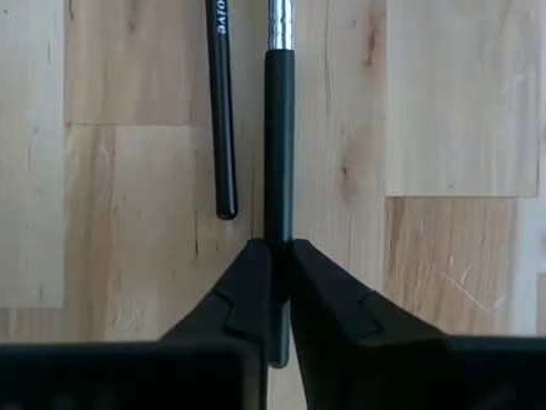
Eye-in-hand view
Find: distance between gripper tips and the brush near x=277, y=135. 0.036m
